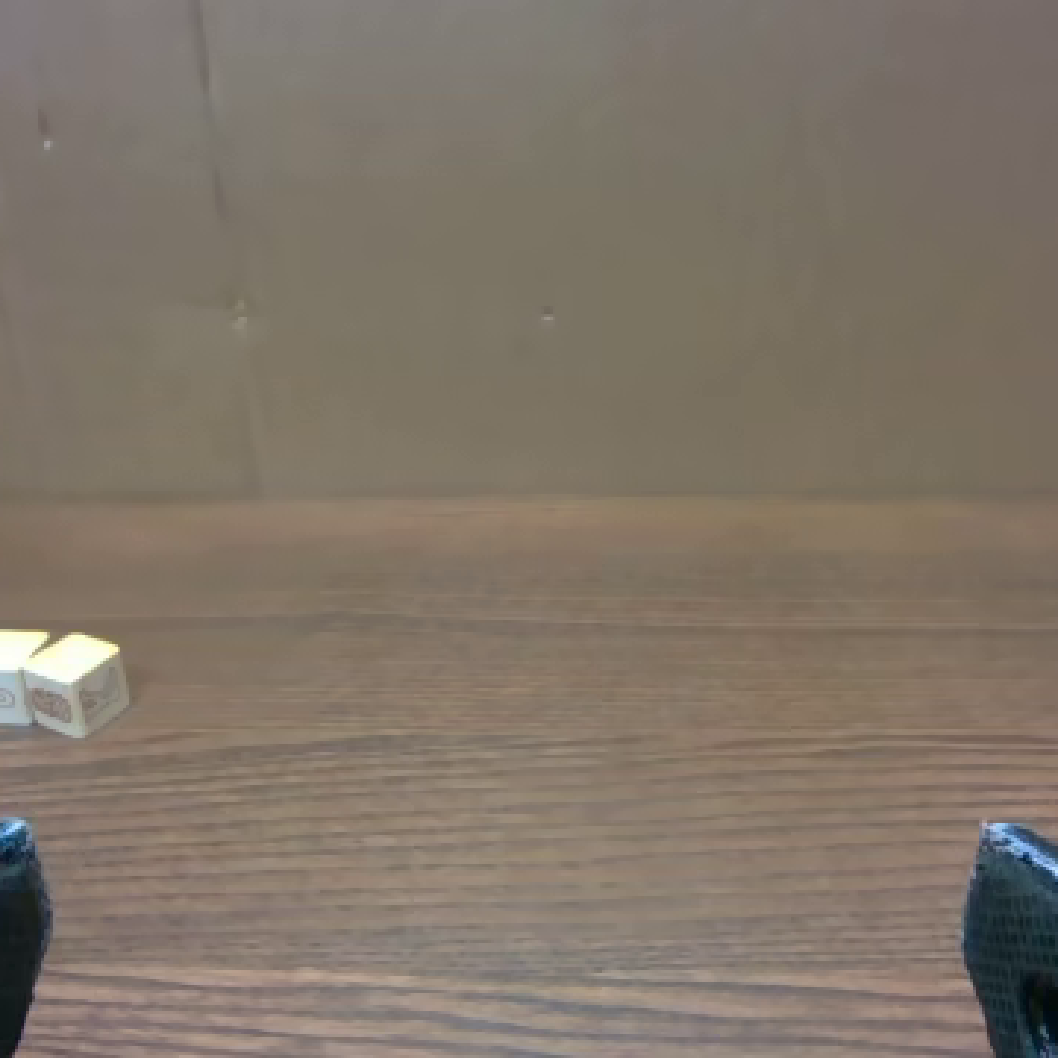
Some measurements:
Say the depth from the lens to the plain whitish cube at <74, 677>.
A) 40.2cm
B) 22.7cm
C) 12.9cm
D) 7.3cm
A)

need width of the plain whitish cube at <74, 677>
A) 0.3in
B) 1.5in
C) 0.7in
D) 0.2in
B)

